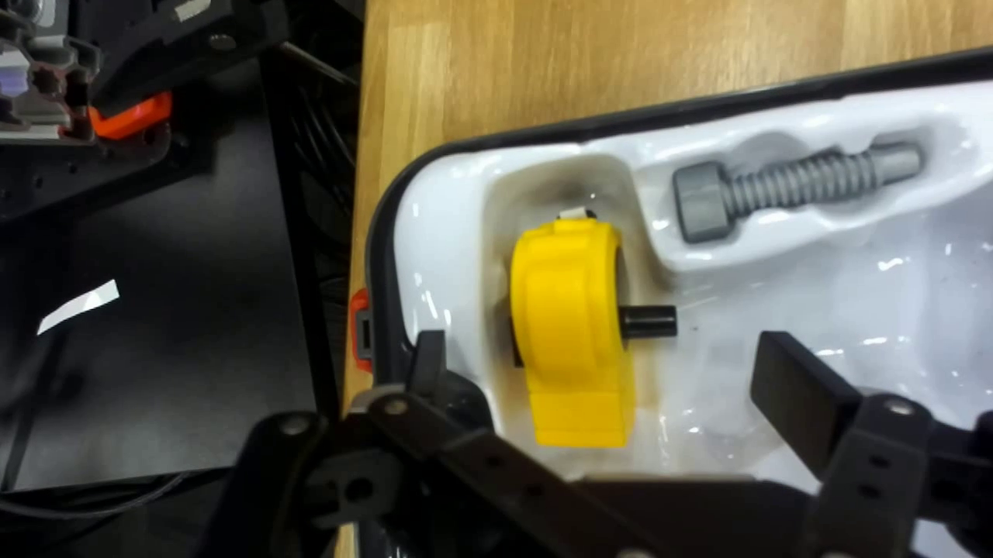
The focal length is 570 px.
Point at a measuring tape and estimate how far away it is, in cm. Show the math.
Position in the image: (570, 325)
Opposite edges: (587, 217), (601, 446)
Span in pixels = √((601 − 587)² + (446 − 217)²) = 229 px
Actual span ≈ 6.0 cm
Depth = focal length × actual span / span in pixels = 570 × 6.0 / 229 = 14.9 cm
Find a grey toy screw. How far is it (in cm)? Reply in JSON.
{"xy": [799, 185], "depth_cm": 13.1}
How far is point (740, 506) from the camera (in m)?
0.090
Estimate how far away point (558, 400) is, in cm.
14.9
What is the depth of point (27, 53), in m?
0.225
